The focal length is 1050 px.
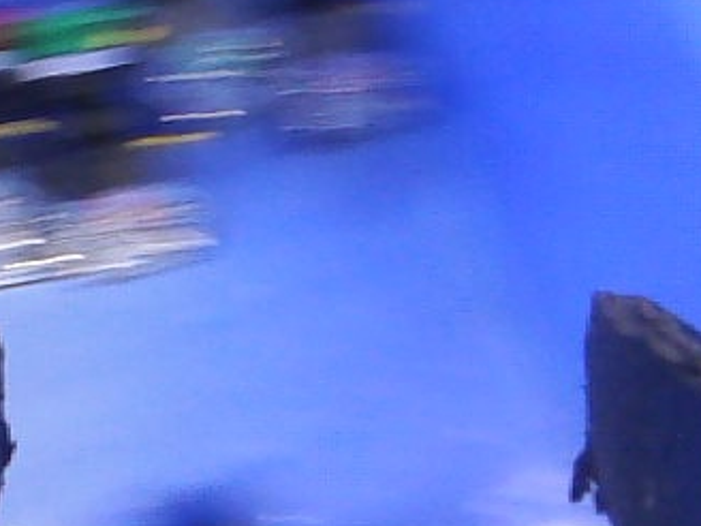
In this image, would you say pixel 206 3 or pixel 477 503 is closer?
pixel 206 3

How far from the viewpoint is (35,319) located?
305 mm

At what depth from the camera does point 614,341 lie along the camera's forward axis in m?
0.11

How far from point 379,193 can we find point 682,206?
104mm

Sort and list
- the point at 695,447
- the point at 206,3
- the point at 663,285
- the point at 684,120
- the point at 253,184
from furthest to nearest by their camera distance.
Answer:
the point at 253,184
the point at 206,3
the point at 663,285
the point at 684,120
the point at 695,447

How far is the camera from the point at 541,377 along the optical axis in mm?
329

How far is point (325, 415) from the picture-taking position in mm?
318

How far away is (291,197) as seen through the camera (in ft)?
1.05

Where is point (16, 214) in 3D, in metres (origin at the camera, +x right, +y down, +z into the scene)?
(-0.091, -0.013, 0.282)

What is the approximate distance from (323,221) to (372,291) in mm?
26

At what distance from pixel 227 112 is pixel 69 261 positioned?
0.06 meters

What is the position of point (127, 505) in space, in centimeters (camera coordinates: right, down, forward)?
(-6.4, 6.8, 30.7)

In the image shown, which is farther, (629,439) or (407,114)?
(407,114)

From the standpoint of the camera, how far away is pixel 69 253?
0.28 meters

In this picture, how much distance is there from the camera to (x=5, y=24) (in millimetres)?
281

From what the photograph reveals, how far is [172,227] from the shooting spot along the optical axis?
300mm

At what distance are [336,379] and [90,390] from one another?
2.84 inches

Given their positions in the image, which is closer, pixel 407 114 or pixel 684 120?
pixel 684 120

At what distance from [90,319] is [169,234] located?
36mm

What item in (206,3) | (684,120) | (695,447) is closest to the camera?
(695,447)

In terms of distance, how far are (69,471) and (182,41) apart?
4.98 inches

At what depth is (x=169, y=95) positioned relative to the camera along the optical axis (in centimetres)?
29.2

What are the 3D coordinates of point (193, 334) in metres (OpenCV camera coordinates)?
(-0.047, 0.021, 0.313)
